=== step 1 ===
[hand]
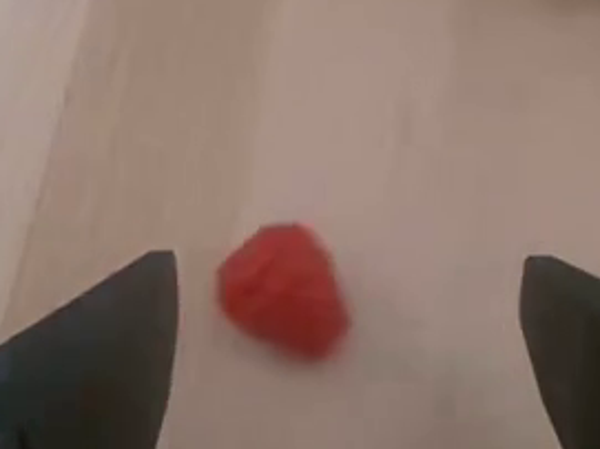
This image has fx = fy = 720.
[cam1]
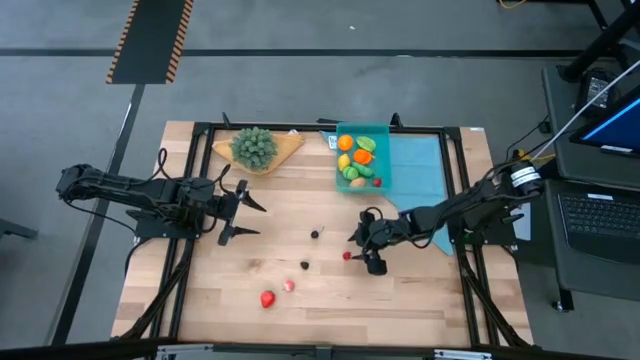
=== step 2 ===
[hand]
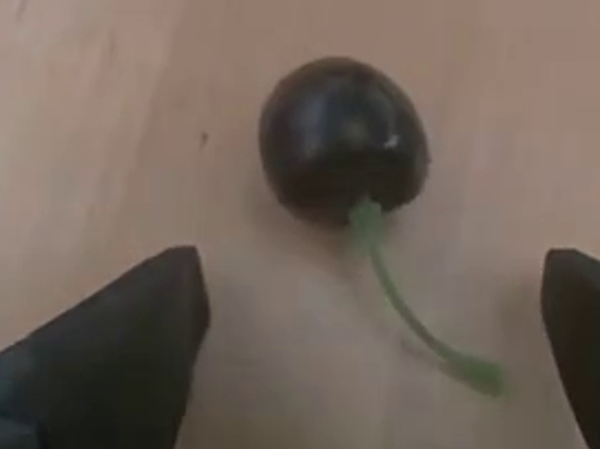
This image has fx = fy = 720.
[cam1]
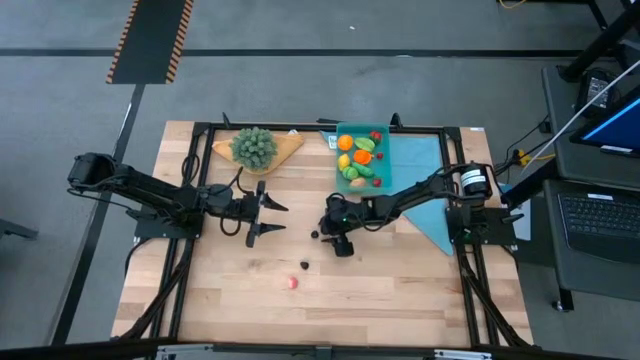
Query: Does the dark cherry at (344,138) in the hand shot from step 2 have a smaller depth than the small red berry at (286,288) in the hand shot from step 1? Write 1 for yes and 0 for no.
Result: 1
